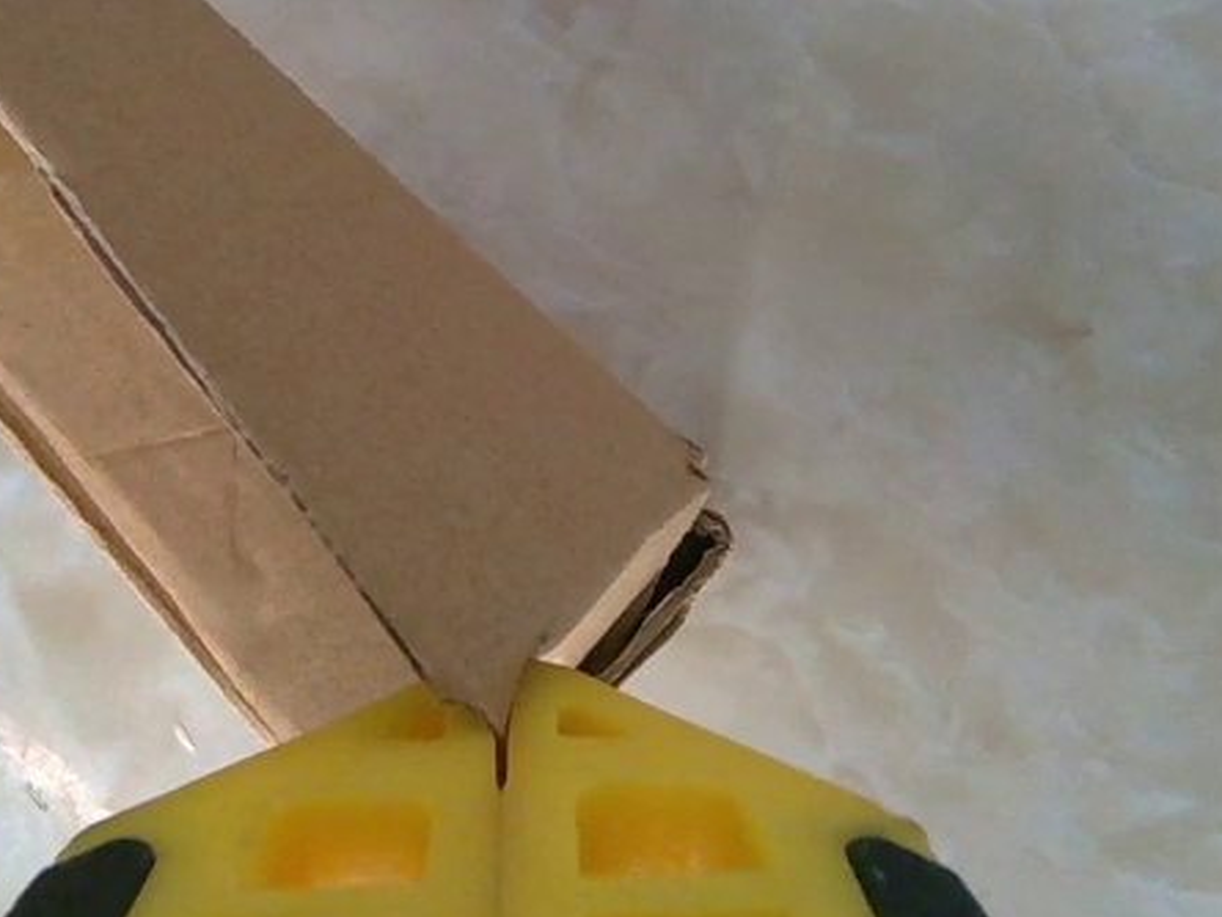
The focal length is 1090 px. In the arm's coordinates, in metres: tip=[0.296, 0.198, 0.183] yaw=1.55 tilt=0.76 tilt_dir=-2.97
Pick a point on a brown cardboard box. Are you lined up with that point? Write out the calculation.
Brown cardboard box: at (356, 469)
Spot straight below the gripper: (621, 673)
Gap right in the image ≈ -0.008 m
Gap up in the image ≈ 0.021 m
Image right, in the arm's axes = (cos(yaw), sin(yaw)) = (cos(1.55), sin(1.55)) = (0.021, 1.000)
Image up, in the arm's axes = (-sin(yaw), cos(yaw)) = (-1.000, 0.021)
Move = gap right × image right + gap up × image up = -0.008 × (0.021, 1.000) + 0.021 × (-1.000, 0.021) = (-0.021, -0.008) m
Goal = tip + move = (0.296, 0.198) + (-0.021, -0.008) = (0.275, 0.190) m
Length of the move = √((-0.021)² + (-0.008)²) = 0.022 m
Lined up (within 0.02 m)? 0.022 ≥ 0.02, so no
